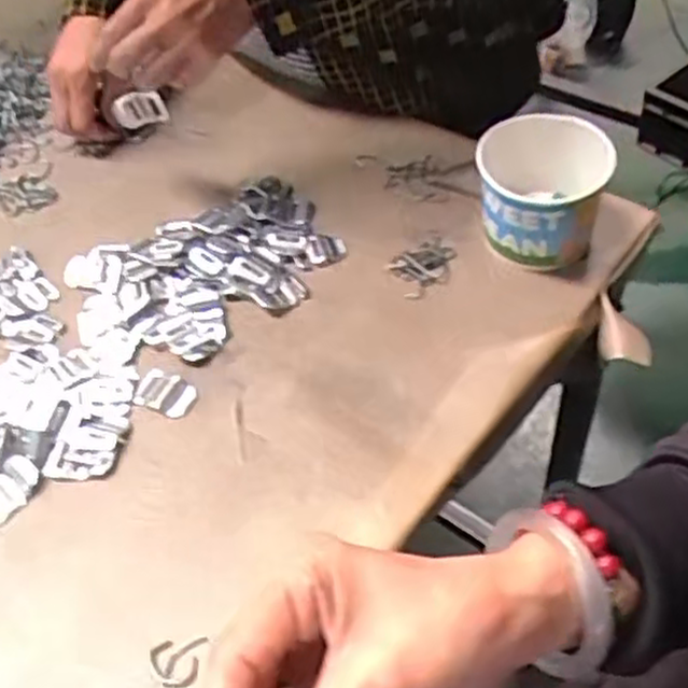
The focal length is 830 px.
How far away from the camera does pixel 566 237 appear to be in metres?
0.565

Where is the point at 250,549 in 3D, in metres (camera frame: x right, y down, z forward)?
(-0.054, 0.120, 0.485)

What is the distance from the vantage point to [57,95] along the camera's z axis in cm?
72.5

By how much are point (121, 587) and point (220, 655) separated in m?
0.248

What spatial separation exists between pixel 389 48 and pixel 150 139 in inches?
8.55

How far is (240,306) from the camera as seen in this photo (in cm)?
60.0

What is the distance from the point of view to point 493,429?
1.728ft

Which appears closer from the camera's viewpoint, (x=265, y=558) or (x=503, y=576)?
(x=503, y=576)

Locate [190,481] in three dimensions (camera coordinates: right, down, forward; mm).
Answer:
(-96, 86, 518)

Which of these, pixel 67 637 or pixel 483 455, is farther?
pixel 483 455

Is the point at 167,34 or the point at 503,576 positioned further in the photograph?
the point at 167,34

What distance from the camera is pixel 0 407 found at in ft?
1.827

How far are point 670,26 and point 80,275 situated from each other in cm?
211.9

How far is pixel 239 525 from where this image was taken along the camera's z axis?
1.617 ft

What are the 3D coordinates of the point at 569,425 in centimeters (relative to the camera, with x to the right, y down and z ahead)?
(23.8, 8.7, 87.1)

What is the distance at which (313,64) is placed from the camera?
0.710 m

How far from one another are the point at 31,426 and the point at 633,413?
116.1cm

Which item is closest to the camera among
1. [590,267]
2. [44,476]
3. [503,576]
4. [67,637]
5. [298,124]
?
[503,576]

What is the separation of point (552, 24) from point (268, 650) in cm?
76.2

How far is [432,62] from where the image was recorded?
0.693 meters

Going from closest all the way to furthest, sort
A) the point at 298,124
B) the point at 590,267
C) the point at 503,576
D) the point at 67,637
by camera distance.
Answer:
the point at 503,576
the point at 67,637
the point at 590,267
the point at 298,124

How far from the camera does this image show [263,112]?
2.461 feet

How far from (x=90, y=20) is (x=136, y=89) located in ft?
0.436
